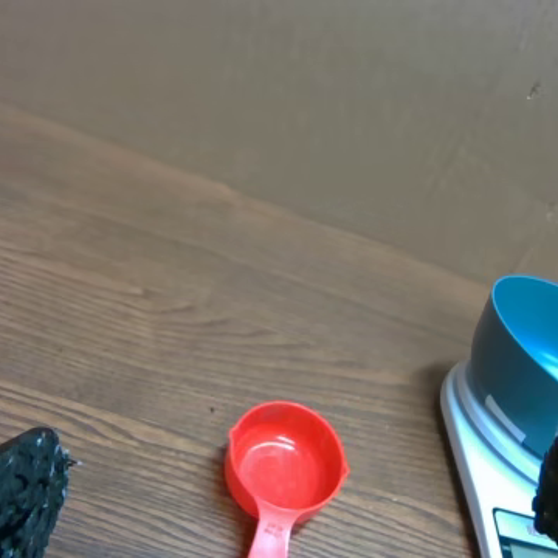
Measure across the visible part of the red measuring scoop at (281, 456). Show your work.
True size ~ 6.7 cm
Opposite edges: (266, 404), (301, 521)
Apparent size = sqrt((301 - 266)**2 + (521 - 404)**2) = 122 px
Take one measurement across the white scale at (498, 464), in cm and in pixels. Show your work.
True size ~ 4.9 cm
Opposite edges: (459, 472), (530, 453)
Apparent size = sqrt((530 - 459)**2 + (472 - 453)**2) = 73 px
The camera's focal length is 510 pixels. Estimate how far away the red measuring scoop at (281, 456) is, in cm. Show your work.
Depth = focal length * true size / apparent size = 510 * 6.7 / 122 = 28.0 cm
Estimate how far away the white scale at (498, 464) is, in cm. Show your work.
Depth = focal length * true size / apparent size = 510 * 4.9 / 73 = 34.2 cm
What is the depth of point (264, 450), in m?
0.281
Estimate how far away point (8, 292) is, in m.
0.331
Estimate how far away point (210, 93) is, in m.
0.557
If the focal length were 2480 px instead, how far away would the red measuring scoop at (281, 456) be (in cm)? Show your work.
Depth = focal length * true size / apparent size = 2480 * 6.7 / 122 = 136.2 cm
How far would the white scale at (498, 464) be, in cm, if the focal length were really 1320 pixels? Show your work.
Depth = focal length * true size / apparent size = 1320 * 4.9 / 73 = 88.6 cm
